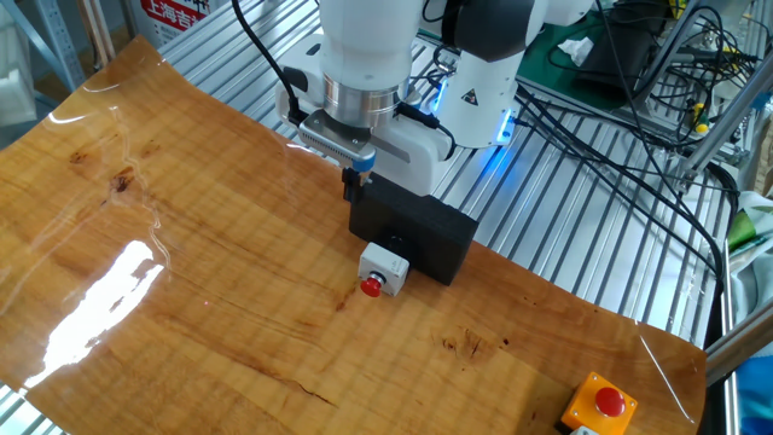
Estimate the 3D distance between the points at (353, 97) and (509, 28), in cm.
14.8
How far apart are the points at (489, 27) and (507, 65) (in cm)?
54.2
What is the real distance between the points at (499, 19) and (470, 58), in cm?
55.3
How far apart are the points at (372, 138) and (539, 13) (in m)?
0.196
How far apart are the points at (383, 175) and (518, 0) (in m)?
0.221
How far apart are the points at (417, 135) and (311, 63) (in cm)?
12.3
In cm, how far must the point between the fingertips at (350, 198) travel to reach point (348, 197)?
1.5
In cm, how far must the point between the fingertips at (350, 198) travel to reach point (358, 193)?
2.2
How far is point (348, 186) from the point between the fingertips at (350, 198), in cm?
3.3
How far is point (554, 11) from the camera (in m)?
0.857
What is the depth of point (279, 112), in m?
0.611
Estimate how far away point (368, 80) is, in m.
0.481
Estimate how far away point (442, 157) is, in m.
0.543
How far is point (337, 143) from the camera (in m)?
0.594
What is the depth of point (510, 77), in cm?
101.4
